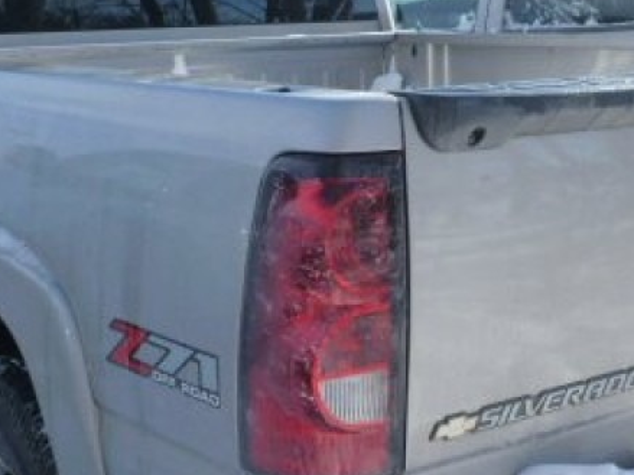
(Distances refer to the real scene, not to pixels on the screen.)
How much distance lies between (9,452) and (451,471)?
103 cm

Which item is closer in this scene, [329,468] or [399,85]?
[329,468]

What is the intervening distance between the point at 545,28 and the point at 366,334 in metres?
4.54

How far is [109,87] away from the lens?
7.06 ft

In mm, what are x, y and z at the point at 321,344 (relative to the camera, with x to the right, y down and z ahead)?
(7, 156, 1733)

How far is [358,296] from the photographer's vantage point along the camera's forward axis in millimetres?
1729

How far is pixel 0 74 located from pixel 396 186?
1140mm

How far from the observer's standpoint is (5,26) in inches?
147

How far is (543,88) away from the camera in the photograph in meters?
1.85

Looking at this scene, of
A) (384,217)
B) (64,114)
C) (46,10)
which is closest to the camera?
(384,217)

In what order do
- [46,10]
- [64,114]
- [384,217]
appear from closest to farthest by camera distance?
[384,217]
[64,114]
[46,10]

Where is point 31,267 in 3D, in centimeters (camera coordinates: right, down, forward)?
(-54, 6, 227)

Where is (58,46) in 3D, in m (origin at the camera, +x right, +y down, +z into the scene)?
(-0.79, -0.58, 3.66)

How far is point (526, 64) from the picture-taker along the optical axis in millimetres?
3846

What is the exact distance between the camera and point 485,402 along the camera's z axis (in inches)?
73.0

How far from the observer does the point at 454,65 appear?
4.14 m

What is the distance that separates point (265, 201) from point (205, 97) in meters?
0.26

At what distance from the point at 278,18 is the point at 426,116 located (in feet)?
8.69

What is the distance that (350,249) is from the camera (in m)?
1.72

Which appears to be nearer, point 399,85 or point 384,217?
point 384,217

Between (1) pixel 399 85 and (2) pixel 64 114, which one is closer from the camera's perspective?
(2) pixel 64 114

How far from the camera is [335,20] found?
4.41 meters

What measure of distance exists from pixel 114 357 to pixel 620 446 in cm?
89
